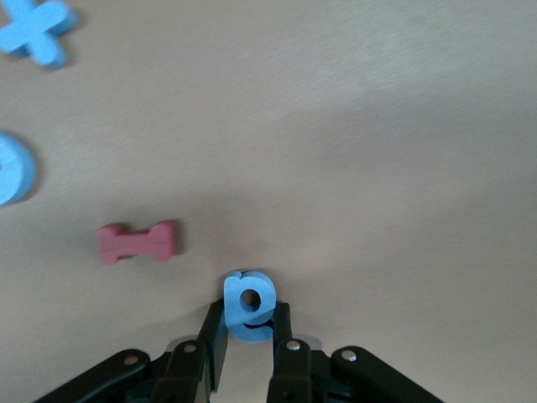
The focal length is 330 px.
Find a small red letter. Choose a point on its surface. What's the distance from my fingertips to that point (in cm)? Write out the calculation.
Where the fingertips would meet: at (248, 321), depth ≈ 16.4 cm
Small red letter: at (137, 242), depth ≈ 14.2 cm
Ahead = object depth - fingertip depth = 14.2 - 16.4 = -2.2 cm
Right of the fingertips ≈ -4.8 cm
Down from the fingertips ≈ -4.2 cm
Straight-line distance = √(ahead² + right² + down²) = √((-2.2)² + (-4.8)² + (-4.2)²) = 6.7 cm
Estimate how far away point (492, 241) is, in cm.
16.5
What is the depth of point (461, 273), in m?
0.166
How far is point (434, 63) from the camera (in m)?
0.148
